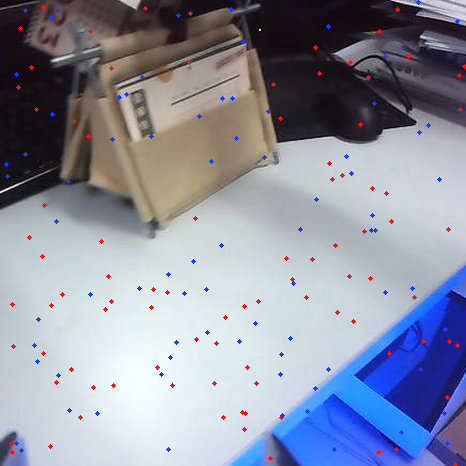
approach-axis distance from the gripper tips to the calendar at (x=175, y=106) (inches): 14
